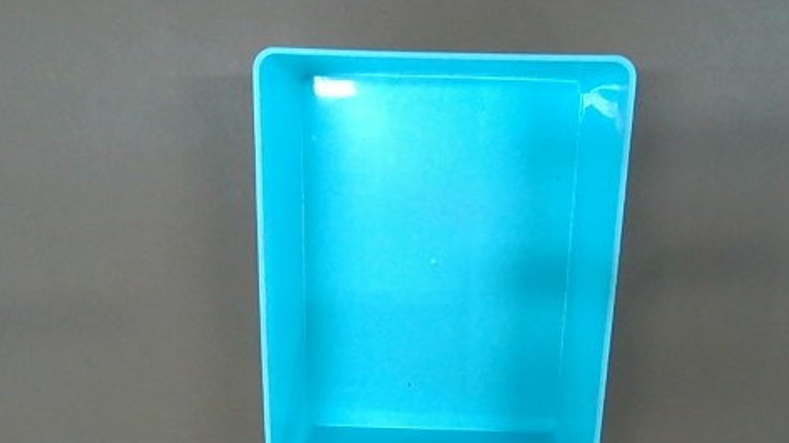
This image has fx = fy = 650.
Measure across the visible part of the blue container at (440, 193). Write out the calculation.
Physical size: about 24.3 cm
Opposite edges: (261, 274), (613, 283)
Size in pixels = sqrt((613 - 261)^2 + (283 - 274)^2) = 352 px
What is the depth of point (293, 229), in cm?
50.5
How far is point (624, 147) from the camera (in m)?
0.417
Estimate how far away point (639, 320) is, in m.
0.549
